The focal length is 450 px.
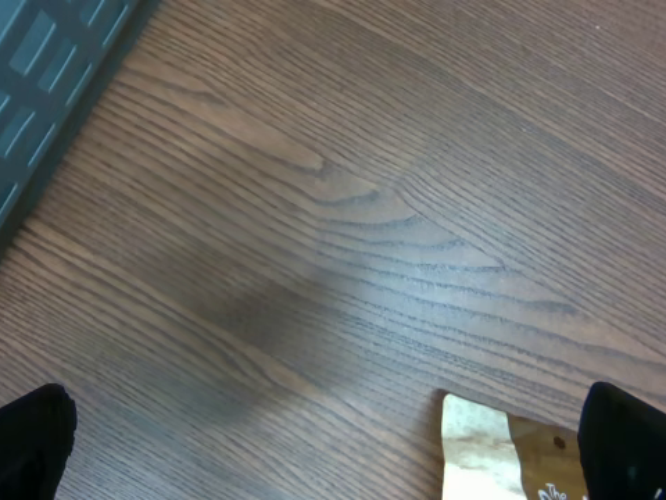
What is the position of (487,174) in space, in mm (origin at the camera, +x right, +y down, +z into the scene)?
(100, -49, 296)

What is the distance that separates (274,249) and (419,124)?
12.4 centimetres

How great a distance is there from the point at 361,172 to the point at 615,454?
8.86 inches

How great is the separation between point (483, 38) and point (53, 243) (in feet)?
1.005

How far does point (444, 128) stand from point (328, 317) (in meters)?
0.143

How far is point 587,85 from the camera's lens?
0.305m

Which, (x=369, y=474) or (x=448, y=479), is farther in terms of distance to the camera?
(x=369, y=474)

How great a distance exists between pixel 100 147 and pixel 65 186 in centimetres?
3.2

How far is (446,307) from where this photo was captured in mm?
290

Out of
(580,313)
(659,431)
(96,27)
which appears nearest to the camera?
(659,431)

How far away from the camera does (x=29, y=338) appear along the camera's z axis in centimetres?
26.7

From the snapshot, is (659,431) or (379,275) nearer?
(659,431)

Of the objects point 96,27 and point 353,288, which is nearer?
point 96,27

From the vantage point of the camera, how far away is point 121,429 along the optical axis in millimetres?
269

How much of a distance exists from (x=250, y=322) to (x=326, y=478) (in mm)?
107

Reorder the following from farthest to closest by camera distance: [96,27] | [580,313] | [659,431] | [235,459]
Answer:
[580,313]
[235,459]
[96,27]
[659,431]

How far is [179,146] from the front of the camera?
28.0 centimetres

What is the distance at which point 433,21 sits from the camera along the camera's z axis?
0.299 meters

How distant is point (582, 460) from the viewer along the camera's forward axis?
96 mm

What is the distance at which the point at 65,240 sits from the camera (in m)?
0.272

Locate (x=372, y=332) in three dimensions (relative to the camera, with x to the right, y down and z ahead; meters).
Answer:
(0.025, 0.052, 0.285)

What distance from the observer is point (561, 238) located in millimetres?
298

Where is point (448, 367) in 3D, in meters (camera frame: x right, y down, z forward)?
(0.073, 0.074, 0.288)
